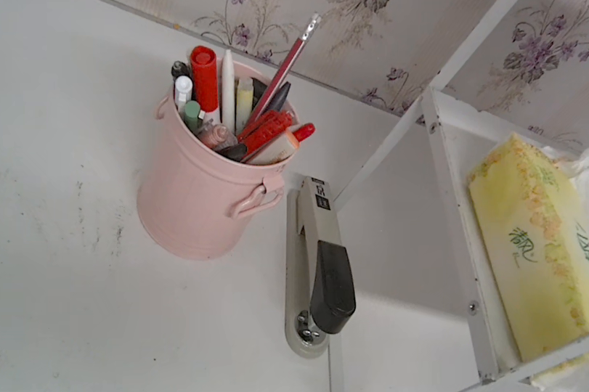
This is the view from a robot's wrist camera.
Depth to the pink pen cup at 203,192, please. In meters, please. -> 0.329 m
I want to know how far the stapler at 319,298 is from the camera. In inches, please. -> 14.2 in
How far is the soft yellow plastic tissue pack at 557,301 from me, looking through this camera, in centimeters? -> 22.8 cm
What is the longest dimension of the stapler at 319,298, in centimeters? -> 14.5 cm
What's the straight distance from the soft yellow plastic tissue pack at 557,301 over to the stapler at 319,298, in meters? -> 0.165 m
